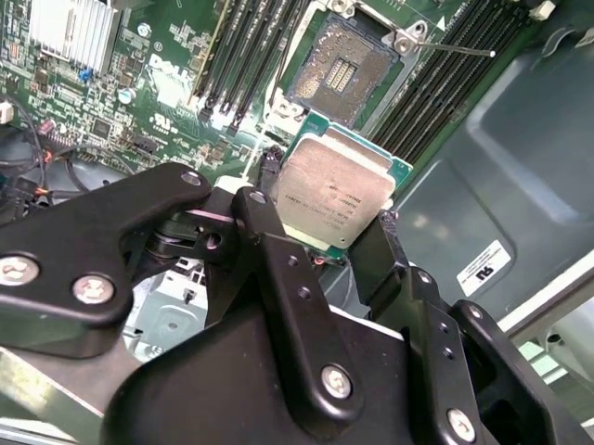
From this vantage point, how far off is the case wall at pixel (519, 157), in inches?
7.9 inches

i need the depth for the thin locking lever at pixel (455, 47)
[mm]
186 millimeters

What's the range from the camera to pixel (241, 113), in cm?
25.1 centimeters

